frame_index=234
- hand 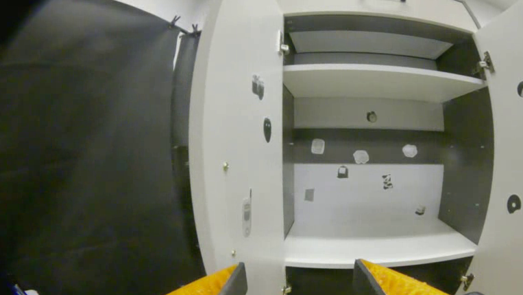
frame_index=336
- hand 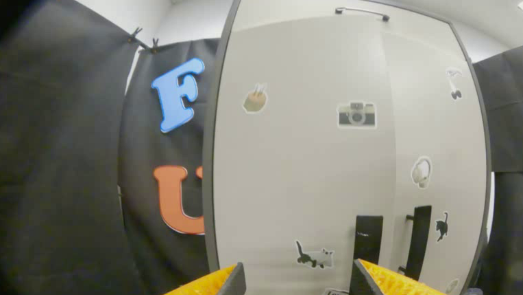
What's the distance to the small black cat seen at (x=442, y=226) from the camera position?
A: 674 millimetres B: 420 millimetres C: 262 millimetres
C: 262 millimetres

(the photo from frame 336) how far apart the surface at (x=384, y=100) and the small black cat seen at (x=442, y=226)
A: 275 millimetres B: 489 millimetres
A: 275 millimetres

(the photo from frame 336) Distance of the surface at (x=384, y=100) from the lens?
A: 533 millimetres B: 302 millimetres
B: 302 millimetres

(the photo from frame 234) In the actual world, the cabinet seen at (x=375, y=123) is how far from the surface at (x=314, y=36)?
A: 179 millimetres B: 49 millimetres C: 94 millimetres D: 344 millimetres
D: 344 millimetres

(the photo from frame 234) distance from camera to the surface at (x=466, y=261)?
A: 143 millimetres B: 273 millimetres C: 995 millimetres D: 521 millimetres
B: 273 millimetres

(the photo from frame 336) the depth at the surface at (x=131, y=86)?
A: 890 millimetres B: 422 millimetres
A: 890 millimetres

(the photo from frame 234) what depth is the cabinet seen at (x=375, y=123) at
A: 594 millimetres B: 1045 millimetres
A: 594 millimetres

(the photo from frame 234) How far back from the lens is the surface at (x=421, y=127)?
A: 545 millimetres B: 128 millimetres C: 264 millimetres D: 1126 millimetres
A: 545 millimetres

